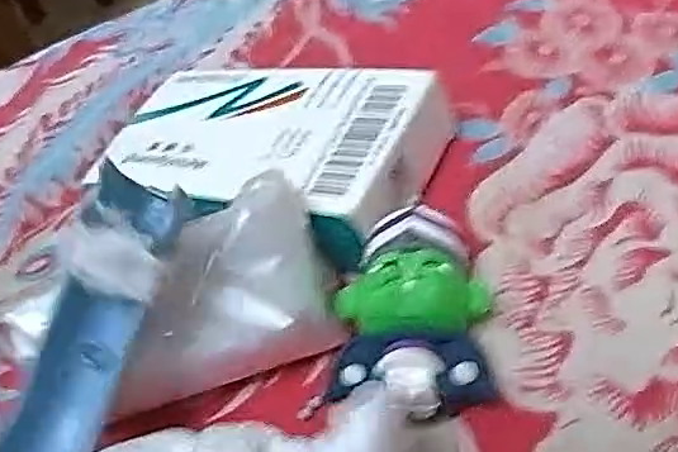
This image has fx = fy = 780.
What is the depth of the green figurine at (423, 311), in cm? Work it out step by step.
Actual size ≈ 2.9 cm
Endpoints: (333, 303), (482, 317)
Size in the image = √((482 − 333)² + (317 − 303)²) = 150 px
Depth = focal length × actual size ÷ size in the image = 780 × 2.9 ÷ 150 = 15.1 cm
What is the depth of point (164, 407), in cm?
17.1
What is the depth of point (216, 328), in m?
0.153
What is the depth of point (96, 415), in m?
0.140
